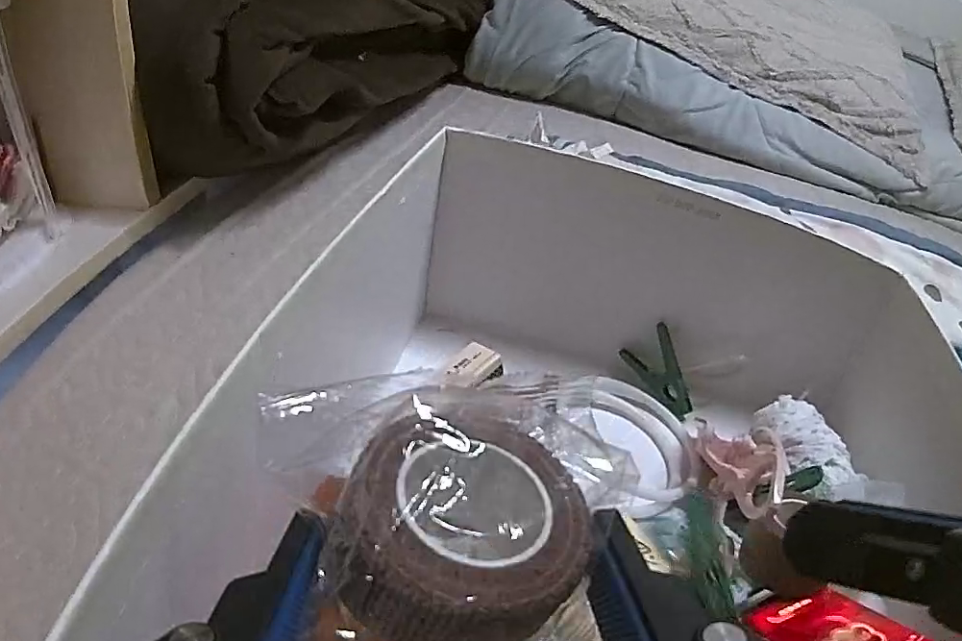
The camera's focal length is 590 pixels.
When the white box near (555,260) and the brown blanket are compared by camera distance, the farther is the brown blanket.
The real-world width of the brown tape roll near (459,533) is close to 4.3 cm.
